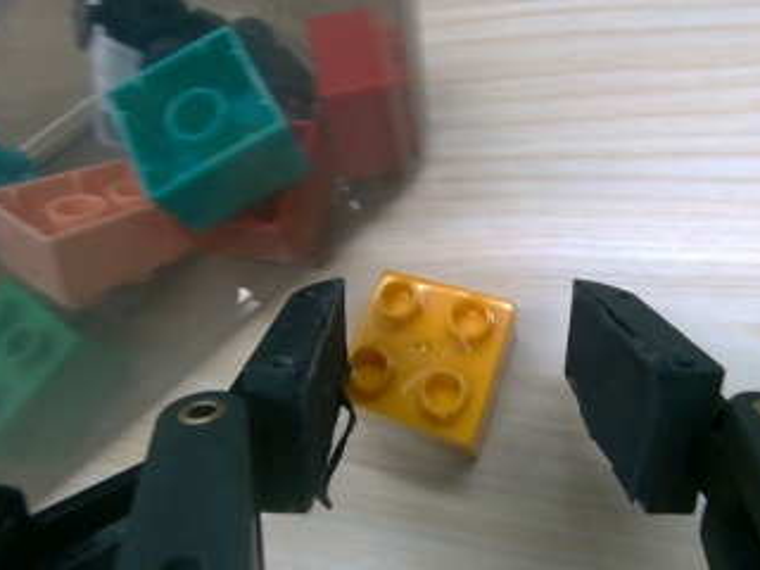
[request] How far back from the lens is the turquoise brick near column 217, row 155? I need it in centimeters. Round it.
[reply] Around 10 centimeters.
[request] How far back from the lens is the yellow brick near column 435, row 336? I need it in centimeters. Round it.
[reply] Around 10 centimeters.
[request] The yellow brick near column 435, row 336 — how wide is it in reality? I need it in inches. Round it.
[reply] Best guess: 1 inch.
